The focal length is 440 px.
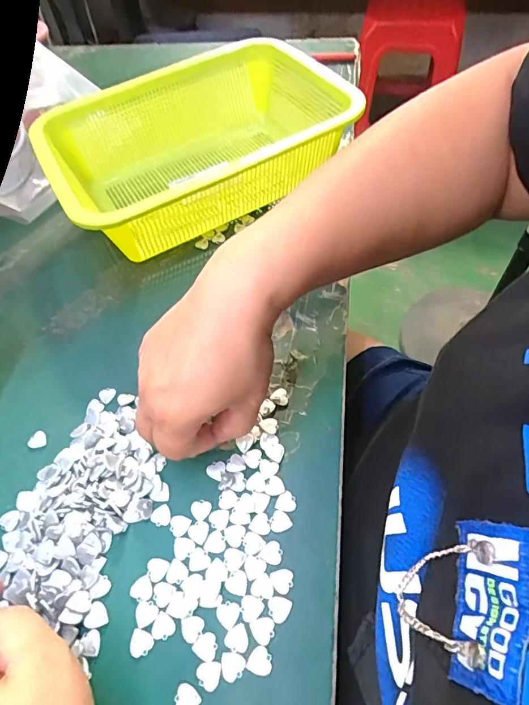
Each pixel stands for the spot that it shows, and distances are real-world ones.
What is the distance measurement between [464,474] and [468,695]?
7.0 centimetres

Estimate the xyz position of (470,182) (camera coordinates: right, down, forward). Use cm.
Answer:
(11.2, -9.3, 24.1)

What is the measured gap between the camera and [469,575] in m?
0.160

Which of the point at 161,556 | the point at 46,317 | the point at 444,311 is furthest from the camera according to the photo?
the point at 444,311

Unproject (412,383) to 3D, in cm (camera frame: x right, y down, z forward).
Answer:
(15.4, 3.2, 46.0)

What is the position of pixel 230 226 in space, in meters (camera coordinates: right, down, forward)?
(-0.032, -0.119, 0.414)

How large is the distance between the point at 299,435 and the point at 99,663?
0.544 ft

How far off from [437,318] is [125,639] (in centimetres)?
109.9

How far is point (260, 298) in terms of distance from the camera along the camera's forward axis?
0.737ft

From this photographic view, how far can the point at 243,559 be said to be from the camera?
25.2 centimetres

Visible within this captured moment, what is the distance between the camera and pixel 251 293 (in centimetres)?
22.3

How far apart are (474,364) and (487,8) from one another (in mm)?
2093

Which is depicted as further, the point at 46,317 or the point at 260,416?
the point at 46,317

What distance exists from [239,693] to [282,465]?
0.118 metres

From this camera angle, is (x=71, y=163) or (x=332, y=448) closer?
(x=332, y=448)

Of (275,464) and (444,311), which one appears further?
(444,311)

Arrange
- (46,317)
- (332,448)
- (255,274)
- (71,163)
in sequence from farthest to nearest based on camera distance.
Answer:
(71,163), (46,317), (332,448), (255,274)

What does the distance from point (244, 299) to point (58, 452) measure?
0.179 m

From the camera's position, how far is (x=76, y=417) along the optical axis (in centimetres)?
31.4

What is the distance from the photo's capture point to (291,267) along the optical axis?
8.88 inches

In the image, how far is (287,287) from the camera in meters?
0.228

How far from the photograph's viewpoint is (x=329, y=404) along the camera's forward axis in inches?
11.96

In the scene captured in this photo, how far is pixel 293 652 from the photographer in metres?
0.226
